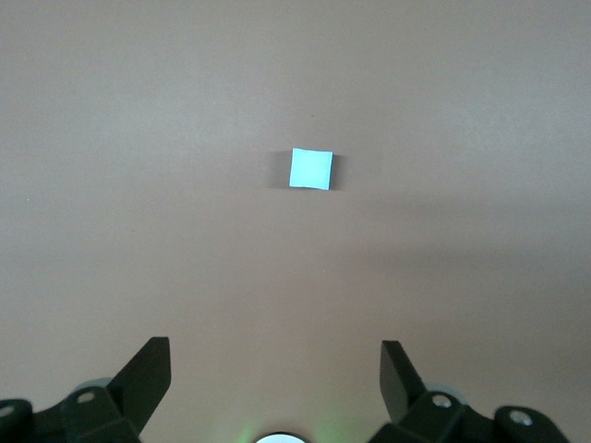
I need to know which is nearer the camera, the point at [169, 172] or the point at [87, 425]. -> Pretty sure it's the point at [87, 425].
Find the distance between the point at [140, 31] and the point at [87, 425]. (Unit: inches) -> Around 25.3 in.
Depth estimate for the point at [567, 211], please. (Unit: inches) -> The camera is 23.7 in from the point at [567, 211].
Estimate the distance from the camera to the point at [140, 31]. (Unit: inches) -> 22.8 in, roughly.
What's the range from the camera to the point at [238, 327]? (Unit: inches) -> It's 25.9 in away.
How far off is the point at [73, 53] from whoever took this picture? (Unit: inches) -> Around 23.1 in.
